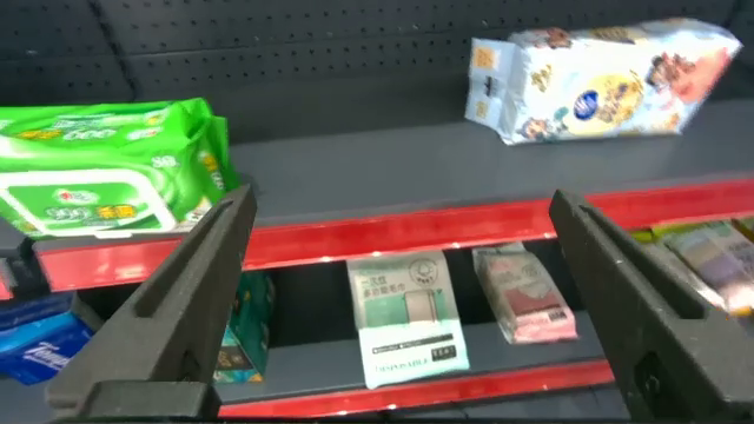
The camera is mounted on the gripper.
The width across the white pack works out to 4 inches.
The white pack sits 15 inches from the camera.
